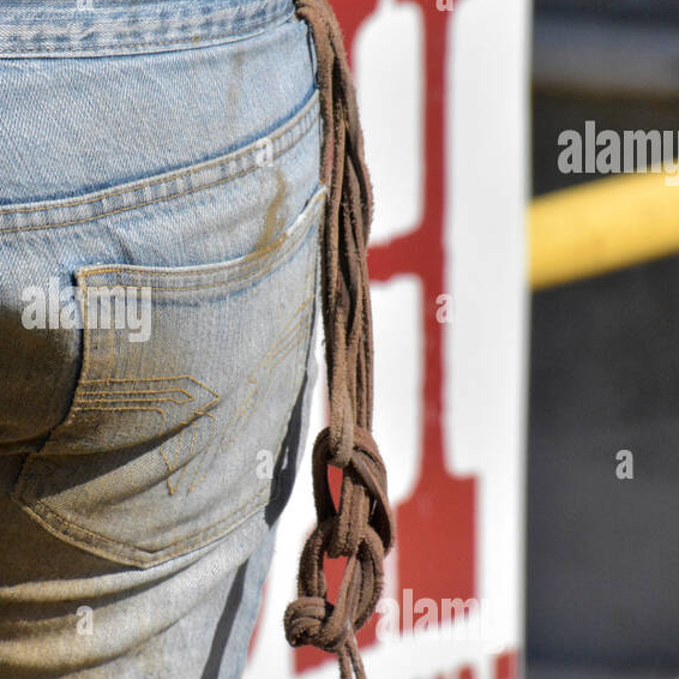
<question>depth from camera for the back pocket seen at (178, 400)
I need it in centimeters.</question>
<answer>94.0 centimeters</answer>
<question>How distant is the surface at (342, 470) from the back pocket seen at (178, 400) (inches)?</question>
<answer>6.4 inches</answer>
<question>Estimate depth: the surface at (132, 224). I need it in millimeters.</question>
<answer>899 millimeters</answer>
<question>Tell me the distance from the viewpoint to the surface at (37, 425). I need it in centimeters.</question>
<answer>92.6 centimeters</answer>
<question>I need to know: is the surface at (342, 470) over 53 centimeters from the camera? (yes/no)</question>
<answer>Yes</answer>
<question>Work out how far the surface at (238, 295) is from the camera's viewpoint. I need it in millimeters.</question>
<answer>947 millimeters</answer>
